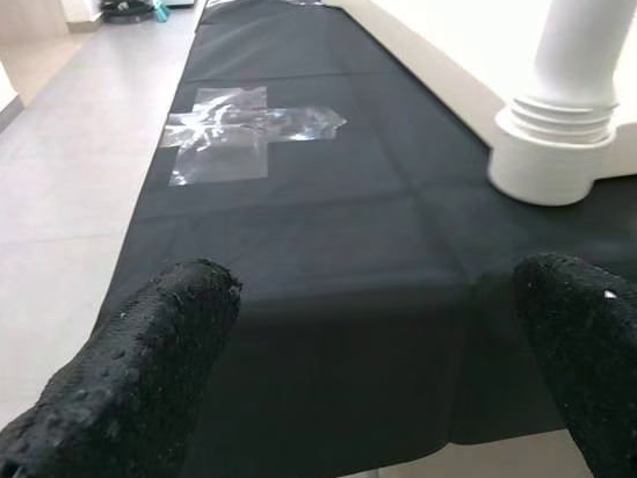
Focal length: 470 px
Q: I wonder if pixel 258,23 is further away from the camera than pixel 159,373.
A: Yes
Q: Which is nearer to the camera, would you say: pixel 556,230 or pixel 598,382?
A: pixel 598,382
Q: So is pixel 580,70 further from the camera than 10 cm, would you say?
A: Yes
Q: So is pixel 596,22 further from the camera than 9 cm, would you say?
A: Yes
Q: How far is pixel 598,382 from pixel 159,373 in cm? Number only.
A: 6.5
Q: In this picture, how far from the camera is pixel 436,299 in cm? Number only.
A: 21.2
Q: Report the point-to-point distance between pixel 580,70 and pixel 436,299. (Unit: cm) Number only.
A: 12.5
